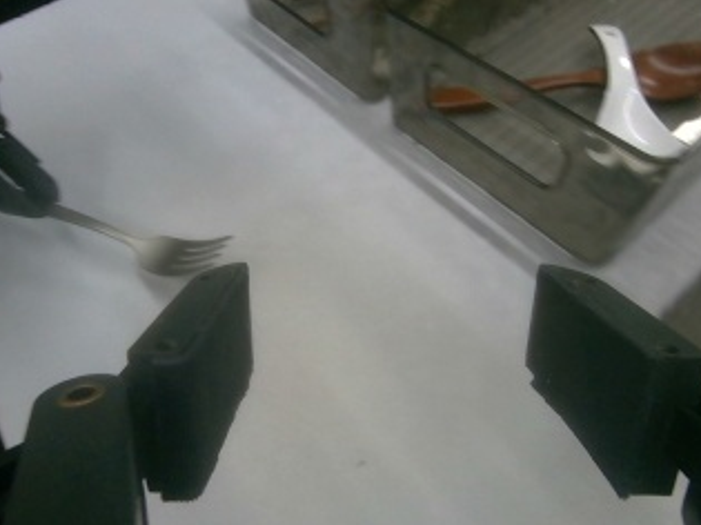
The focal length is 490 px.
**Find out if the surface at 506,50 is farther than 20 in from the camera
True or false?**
False.

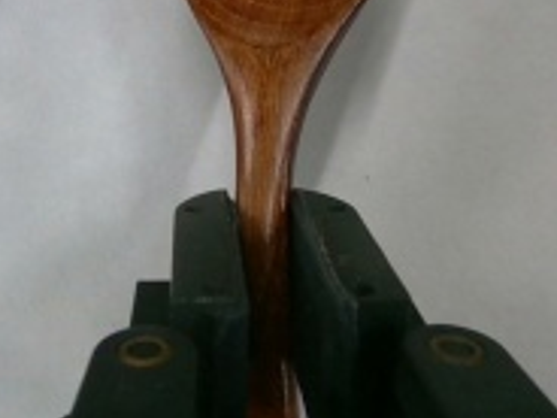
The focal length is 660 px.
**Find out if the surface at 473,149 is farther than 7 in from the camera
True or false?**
False.

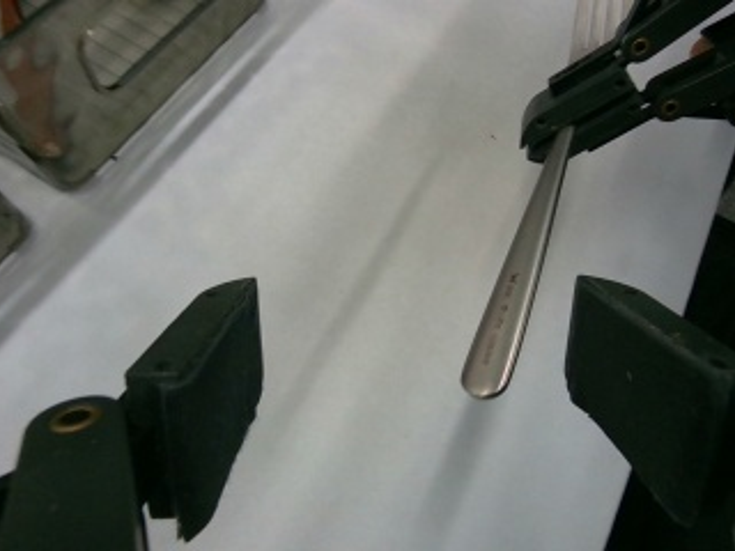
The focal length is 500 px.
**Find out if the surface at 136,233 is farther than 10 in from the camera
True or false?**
False.

